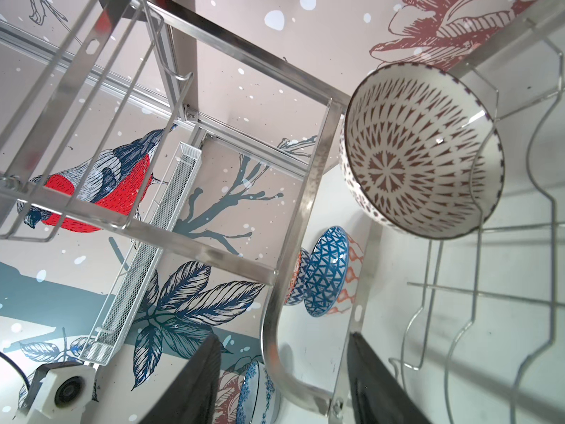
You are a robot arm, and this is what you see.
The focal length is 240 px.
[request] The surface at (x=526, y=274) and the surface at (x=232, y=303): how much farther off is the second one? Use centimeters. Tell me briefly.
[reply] My estimate is 47.2 cm.
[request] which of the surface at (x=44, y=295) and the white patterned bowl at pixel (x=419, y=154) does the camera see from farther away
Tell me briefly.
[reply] The surface at (x=44, y=295), I'd say.
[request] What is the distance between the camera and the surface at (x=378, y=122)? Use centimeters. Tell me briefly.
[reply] It's roughly 19.0 cm from the lens.
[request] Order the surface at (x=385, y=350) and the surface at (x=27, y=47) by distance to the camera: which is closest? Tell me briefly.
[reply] That would be the surface at (x=385, y=350).
